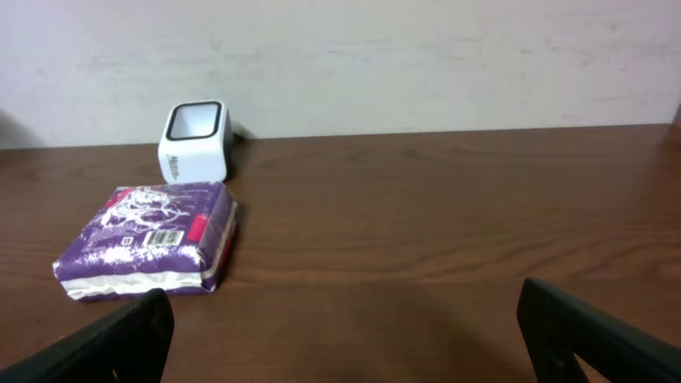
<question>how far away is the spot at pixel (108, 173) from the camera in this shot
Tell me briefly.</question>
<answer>538 millimetres or so.</answer>
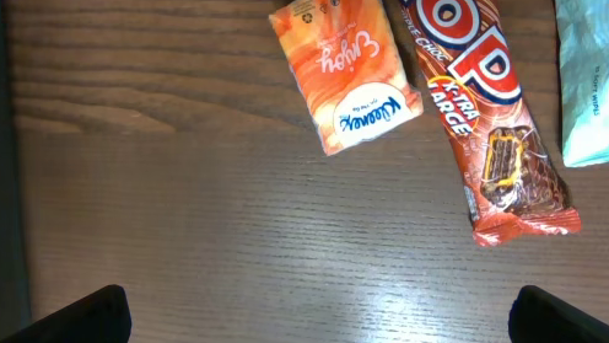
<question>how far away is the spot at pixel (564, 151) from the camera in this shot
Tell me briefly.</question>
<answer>190 millimetres or so.</answer>
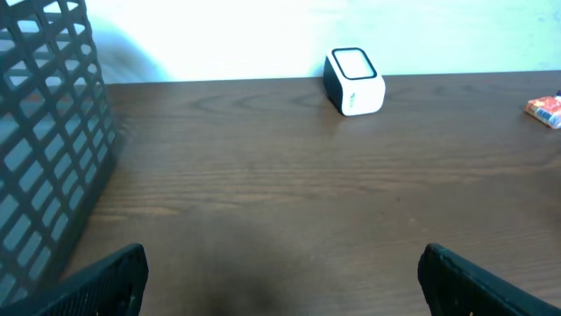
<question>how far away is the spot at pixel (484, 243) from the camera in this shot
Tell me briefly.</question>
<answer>344 millimetres or so.</answer>
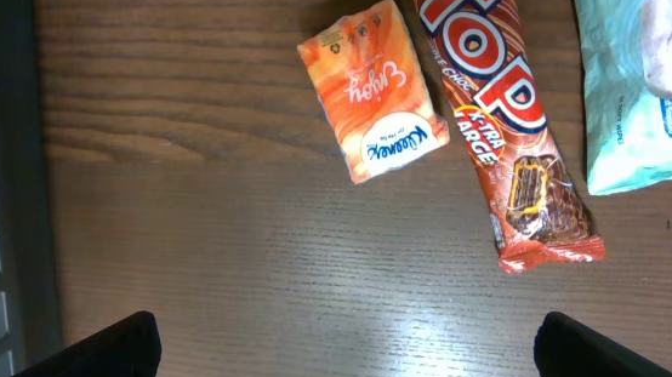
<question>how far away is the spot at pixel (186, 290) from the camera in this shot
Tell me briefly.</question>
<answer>253 millimetres or so.</answer>
